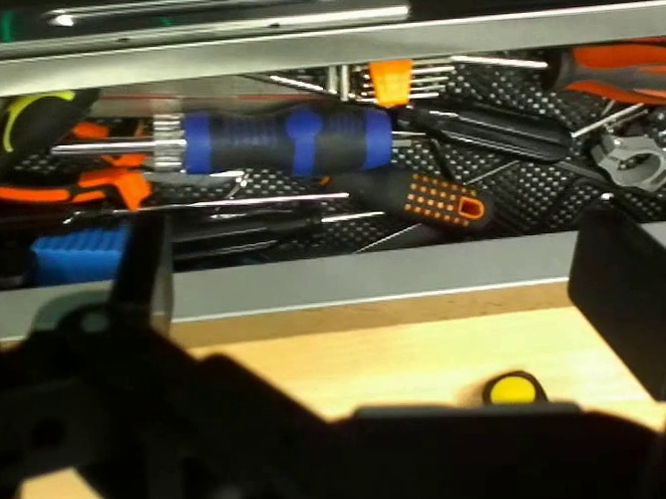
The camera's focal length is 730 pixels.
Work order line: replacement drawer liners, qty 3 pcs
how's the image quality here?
It's bright enough to make things out, but soft and grainy, with the nearest gripper parts out of focus.
Tell me how far into the scene the orange-handled screwdriver at pixel column 656, row 73 sits, measured from the camera. In centimetres, please. No need to be exact. Reply in plain English.
40 cm, roughly.
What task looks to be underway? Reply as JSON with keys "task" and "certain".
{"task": "possibly picking a tool from or putting one into an open drawer", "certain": false}
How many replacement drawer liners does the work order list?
3 pcs
From this vantage point, how far off is the surface at column 331, row 405, in centimetres? No need to be exact. Reply in plain English.
40 cm from the camera.
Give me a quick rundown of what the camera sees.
An open metal-edged drawer full of hand tools, including a blue and black screwdriver and several other handled tools, sits on a dark textured liner. Below it is a light wood surface with a small round yellow and black object. Dark, blurry gripper parts fill the bottom and sides of the frame.
